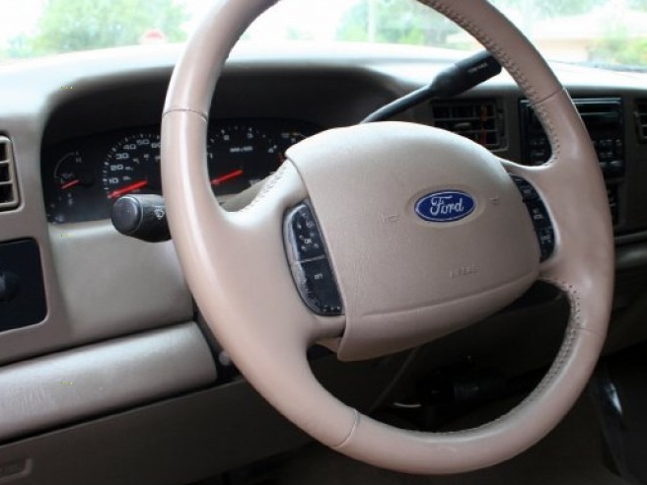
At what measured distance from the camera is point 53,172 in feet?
4.14

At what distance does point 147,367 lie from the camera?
3.99ft

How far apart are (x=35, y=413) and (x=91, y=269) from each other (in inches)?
8.3

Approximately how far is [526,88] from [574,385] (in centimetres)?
41

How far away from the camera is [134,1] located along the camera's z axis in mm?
1517

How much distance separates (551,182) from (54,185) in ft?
2.40

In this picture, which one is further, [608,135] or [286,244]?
[608,135]

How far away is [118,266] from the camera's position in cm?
122

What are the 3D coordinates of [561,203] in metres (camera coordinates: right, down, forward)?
(0.34, -0.06, 1.16)

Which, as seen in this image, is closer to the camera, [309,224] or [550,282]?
[309,224]

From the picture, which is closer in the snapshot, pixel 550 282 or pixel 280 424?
pixel 550 282

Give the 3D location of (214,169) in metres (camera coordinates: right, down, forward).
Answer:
(-0.18, -0.12, 1.38)

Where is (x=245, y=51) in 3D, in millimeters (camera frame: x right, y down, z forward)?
(-127, -310, 1357)

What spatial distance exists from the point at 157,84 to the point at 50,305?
0.37 m

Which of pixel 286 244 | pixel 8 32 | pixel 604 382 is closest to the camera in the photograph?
pixel 286 244

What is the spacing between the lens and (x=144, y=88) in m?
1.26

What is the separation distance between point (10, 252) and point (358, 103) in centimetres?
66

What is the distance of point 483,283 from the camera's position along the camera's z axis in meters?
1.02

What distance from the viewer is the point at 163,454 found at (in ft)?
4.31

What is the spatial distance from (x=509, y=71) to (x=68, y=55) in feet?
2.14

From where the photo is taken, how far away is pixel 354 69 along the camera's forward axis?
4.71ft

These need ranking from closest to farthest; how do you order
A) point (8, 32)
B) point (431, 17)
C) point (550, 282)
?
point (550, 282) < point (8, 32) < point (431, 17)

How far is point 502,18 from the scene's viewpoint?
1090mm
